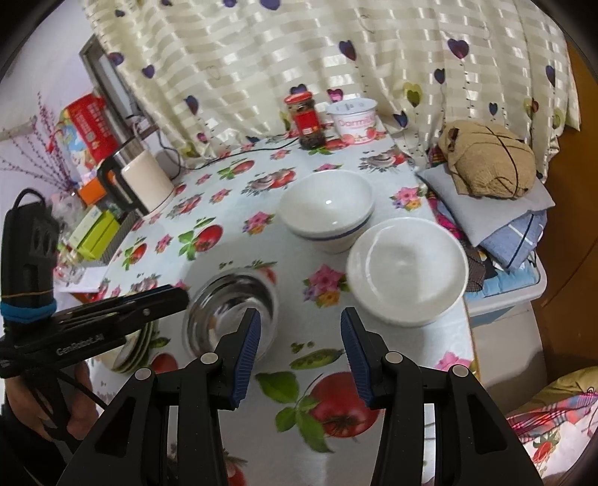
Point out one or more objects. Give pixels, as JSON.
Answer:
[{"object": "blue band", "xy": [354, 227]}]

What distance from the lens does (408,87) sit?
1.464 ft

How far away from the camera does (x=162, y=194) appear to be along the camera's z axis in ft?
1.89

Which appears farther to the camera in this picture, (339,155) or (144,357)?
(339,155)

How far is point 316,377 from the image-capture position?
0.665 feet

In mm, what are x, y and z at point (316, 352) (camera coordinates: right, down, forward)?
(19, 100, 219)

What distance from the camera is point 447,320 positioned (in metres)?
0.19

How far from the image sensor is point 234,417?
19.4cm

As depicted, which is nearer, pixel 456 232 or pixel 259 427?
pixel 259 427

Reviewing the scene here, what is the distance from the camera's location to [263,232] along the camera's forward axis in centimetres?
36.2

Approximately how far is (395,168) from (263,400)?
40.2cm

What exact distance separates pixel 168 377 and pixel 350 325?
0.08 meters

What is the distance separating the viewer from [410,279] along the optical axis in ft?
0.71

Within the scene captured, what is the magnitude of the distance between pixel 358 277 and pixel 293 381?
0.12 metres

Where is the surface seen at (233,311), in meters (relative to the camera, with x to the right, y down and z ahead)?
(-0.084, 0.074, 0.282)

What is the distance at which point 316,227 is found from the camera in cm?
28.0

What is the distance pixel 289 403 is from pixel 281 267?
0.566ft
